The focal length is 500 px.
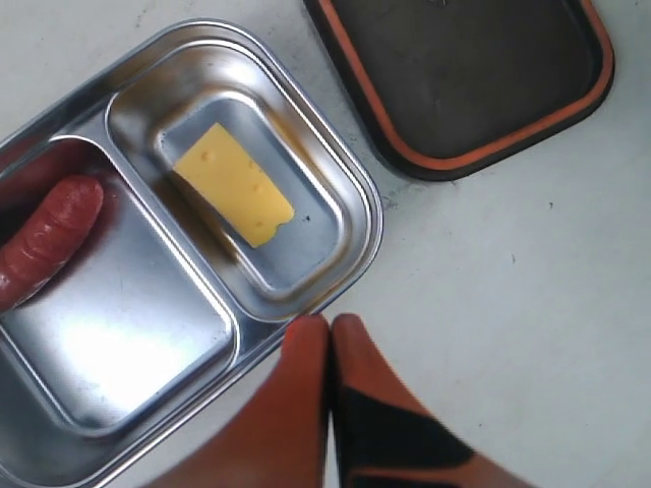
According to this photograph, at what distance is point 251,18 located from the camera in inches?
12.06

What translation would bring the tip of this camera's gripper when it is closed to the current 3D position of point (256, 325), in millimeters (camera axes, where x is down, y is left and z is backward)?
(17, 33, -117)

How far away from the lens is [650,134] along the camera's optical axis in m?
0.304

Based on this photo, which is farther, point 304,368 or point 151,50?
point 151,50

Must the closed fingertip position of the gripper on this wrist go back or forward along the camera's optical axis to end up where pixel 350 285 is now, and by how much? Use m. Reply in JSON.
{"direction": "forward", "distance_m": 0.101}

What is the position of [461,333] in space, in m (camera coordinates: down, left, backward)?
(0.064, -0.078, -0.287)

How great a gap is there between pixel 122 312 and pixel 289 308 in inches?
3.68

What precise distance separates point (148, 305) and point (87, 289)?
35 millimetres

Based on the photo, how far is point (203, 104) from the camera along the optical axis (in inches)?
11.55

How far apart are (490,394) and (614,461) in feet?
0.256

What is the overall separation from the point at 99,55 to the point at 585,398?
0.344m

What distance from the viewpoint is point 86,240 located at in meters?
0.286

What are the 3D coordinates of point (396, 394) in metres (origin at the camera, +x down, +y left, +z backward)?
(0.028, -0.012, -0.082)

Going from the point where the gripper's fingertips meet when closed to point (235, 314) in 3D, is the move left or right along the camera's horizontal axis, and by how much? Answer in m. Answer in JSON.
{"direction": "left", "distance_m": 0.044}

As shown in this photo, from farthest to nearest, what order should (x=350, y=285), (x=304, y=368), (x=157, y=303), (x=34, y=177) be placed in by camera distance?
(x=157, y=303) > (x=34, y=177) > (x=350, y=285) > (x=304, y=368)

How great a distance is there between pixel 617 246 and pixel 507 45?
136 mm

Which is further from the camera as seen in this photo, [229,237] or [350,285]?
[229,237]

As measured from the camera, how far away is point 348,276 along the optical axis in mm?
226

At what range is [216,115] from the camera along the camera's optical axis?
0.965 ft

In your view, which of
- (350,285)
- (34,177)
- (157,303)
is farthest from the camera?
(157,303)

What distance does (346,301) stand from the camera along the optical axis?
287 mm

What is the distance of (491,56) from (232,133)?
163mm

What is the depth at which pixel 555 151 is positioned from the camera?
0.988 feet

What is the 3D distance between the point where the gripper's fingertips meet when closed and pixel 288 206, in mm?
171

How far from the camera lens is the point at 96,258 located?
11.23 inches

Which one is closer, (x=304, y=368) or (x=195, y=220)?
(x=304, y=368)

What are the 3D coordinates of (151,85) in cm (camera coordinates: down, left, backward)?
(-6.9, 8.8, -25.5)
